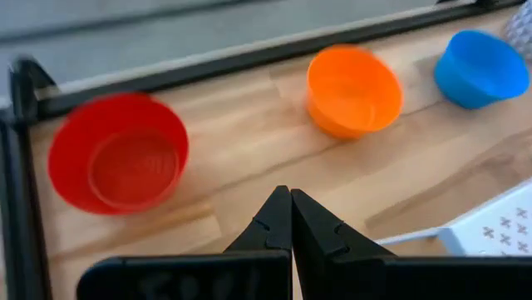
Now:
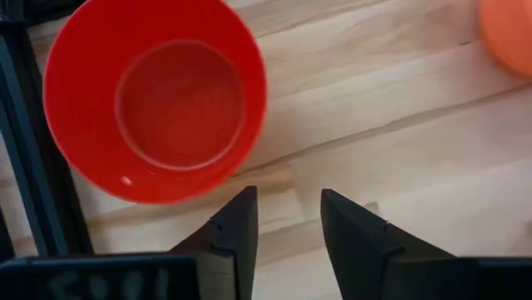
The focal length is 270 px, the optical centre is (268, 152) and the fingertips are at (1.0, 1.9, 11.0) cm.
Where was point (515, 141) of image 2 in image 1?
[344, 172]
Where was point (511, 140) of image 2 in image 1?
[341, 172]
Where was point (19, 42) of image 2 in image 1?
[24, 135]
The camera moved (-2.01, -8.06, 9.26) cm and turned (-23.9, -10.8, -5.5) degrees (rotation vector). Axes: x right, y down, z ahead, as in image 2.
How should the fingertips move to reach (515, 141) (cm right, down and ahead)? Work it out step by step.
Same point in image 1: (344, 172)
Lens distortion: small
Without the rotation = (344, 172) rotated by (23.9, 10.8, 5.5) degrees = (413, 64)
Parallax in x = 413 − 515 = -102 px
Pixels from centre = 413 − 268 = 145 px
Depth = (focal length × move right − pixels from centre × move ahead) ÷ parallax = (270 × (-2.01) − 145 × 9.26) ÷ (-102) = (-542.7 − 1342.7) ÷ (-102) = -1885.4 ÷ (-102) = 18.5 cm
Right of the camera ≈ 17.2 cm
Down from the camera ≈ -0.8 cm
Offset = (right, down, depth) − fingertips = (17.2, -0.8, 18.5) − (1.0, 1.9, 11.0) = (16.2, -2.7, 7.5) cm
Between the fingers? no
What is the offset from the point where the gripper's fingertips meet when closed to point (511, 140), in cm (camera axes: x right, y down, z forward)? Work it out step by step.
Same point in image 1: (341, 172)
Lens distortion: small
Without the rotation = (341, 172) rotated by (23.9, 10.8, 5.5) degrees = (409, 63)
Parallax in x = 409 − 511 = -102 px
Pixels from centre = 409 − 268 = 141 px
Depth = (focal length × move right − pixels from centre × move ahead) ÷ parallax = (270 × (-2.01) − 141 × 9.26) ÷ (-102) = (-542.7 − 1305.66) ÷ (-102) = -1848.36 ÷ (-102) = 18.1 cm
Right of the camera ≈ 16.5 cm
Down from the camera ≈ -0.8 cm
Offset = (right, down, depth) − fingertips = (16.5, -0.8, 18.1) − (1.0, 1.9, 11.0) = (15.5, -2.7, 7.1) cm
Between the fingers? no
